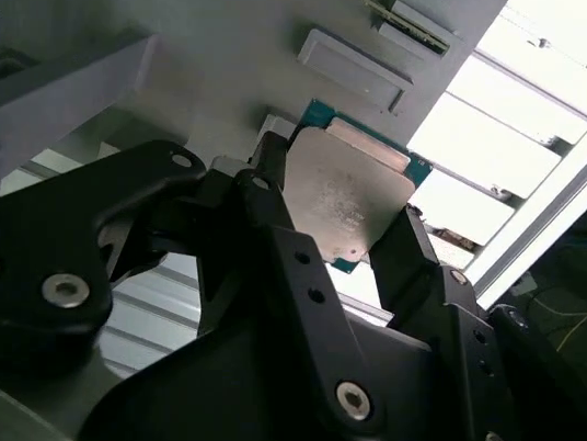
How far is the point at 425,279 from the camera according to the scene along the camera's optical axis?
123 mm

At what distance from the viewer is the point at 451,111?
9.07 inches

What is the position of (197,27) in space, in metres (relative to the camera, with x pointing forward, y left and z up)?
(0.213, 0.047, 0.095)

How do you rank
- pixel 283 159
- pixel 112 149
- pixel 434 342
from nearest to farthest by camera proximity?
pixel 434 342 → pixel 283 159 → pixel 112 149

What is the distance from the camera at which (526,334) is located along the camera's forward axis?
10.4 centimetres

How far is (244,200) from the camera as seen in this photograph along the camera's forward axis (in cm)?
10.0

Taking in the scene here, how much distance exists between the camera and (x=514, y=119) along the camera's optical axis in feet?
0.76

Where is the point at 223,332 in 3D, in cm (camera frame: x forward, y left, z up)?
(7.4, 1.2, -1.9)

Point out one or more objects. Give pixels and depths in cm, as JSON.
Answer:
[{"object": "cpu", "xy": [346, 190], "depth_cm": 13.9}]

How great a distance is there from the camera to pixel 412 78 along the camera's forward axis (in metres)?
0.21

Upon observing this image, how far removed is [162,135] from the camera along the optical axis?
9.66 inches

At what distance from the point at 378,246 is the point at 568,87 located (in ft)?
0.51

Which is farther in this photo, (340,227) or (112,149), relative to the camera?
(112,149)

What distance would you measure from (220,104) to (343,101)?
66 millimetres

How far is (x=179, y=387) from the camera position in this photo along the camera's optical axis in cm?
6.1

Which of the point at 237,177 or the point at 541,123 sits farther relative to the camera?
the point at 541,123

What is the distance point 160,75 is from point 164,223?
153 mm

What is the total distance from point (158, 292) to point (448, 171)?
219 mm
